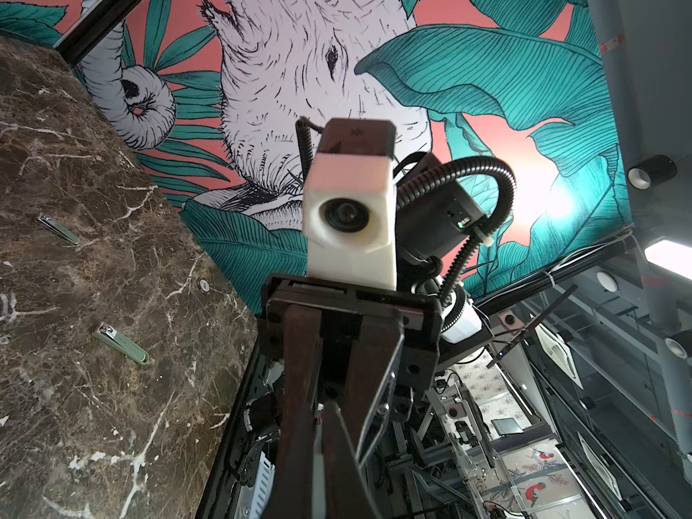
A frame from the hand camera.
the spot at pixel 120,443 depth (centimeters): 33.6
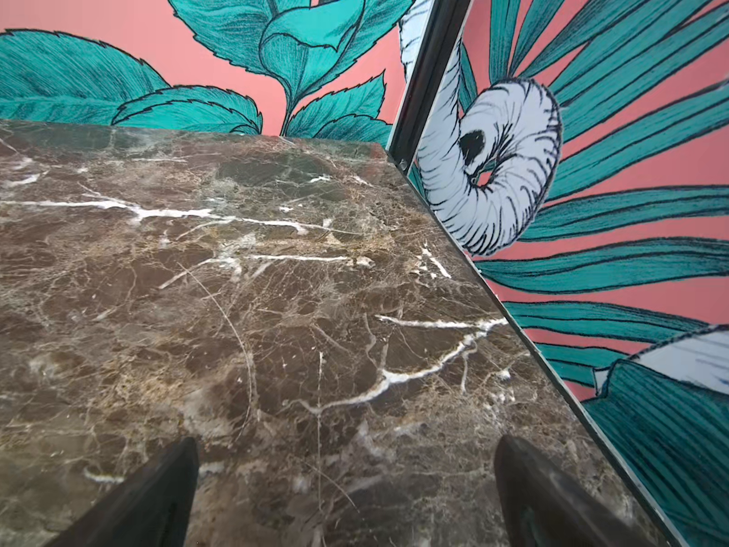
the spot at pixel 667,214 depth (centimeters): 24.5
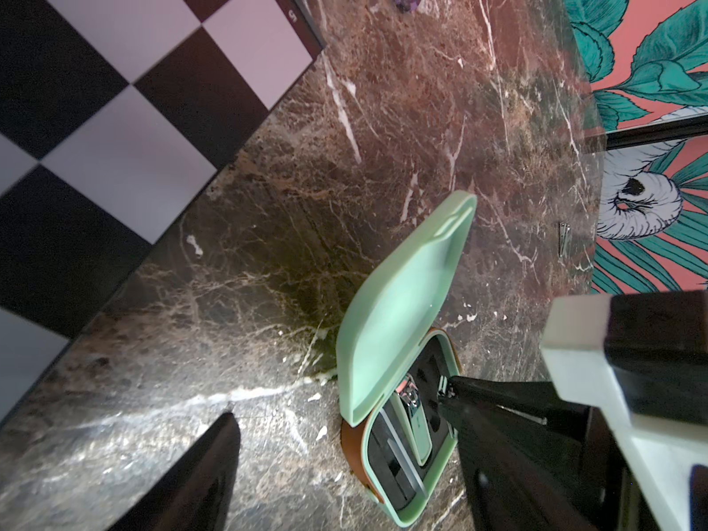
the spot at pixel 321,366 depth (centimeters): 17.6
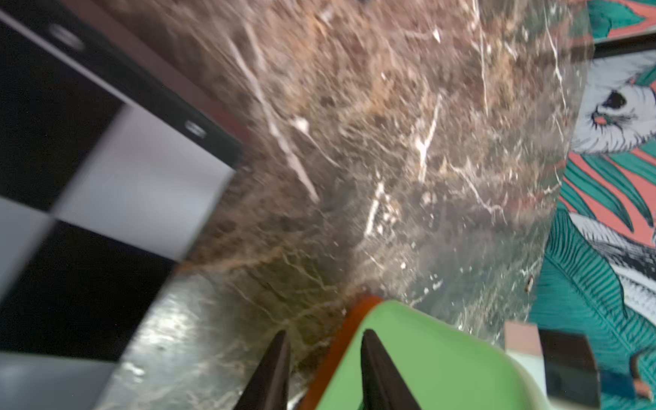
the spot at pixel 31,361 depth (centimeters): 6.3
